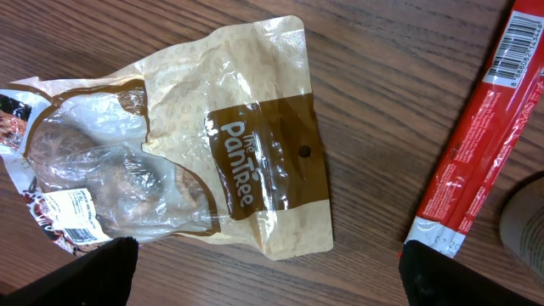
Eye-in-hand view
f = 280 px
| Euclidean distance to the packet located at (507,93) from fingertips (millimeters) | 141 |
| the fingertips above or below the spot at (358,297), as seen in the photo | above |
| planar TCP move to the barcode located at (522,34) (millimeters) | 118 right / 68 up |
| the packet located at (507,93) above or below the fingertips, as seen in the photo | above |
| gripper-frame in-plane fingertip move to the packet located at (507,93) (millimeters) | 118 right / 41 up |
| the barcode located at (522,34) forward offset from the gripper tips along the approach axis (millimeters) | 69 |
